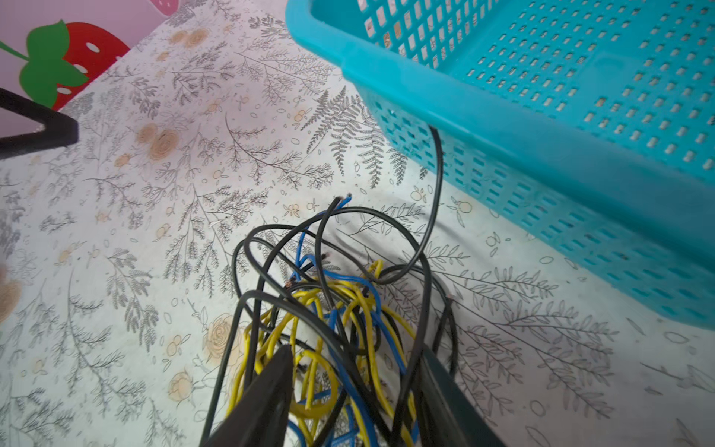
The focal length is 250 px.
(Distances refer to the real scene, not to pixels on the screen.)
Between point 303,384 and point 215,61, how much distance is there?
0.361 meters

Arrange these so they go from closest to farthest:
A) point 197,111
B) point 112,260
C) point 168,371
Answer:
point 168,371 → point 112,260 → point 197,111

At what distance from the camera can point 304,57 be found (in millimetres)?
278

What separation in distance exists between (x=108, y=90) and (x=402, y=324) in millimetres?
490

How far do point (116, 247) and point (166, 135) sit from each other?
12.3 cm

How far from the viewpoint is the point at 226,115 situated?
27.1 cm

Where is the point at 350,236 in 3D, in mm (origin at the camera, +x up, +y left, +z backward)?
(-13, 2, -183)

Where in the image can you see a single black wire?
(439, 175)

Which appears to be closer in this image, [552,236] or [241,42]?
[552,236]

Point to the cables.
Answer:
[332,302]

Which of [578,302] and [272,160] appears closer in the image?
[578,302]

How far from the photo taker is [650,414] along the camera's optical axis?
0.114 metres

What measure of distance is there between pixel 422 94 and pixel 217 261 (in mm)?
193

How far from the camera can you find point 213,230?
215 mm

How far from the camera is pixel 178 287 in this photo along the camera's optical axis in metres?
0.201

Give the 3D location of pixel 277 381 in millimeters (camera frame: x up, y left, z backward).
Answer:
(-48, 23, -77)

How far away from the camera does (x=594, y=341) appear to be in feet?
0.420

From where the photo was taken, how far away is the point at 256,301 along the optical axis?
0.423 ft

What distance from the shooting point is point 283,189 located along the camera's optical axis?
0.702ft
